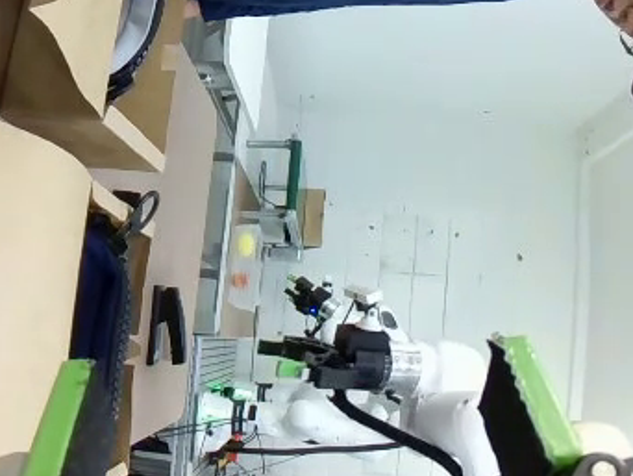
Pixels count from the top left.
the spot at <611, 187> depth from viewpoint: 3.76m.
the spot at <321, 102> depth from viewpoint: 4.03m.
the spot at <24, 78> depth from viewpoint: 0.46m.
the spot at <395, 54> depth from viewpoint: 3.54m.
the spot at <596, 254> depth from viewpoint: 3.86m.
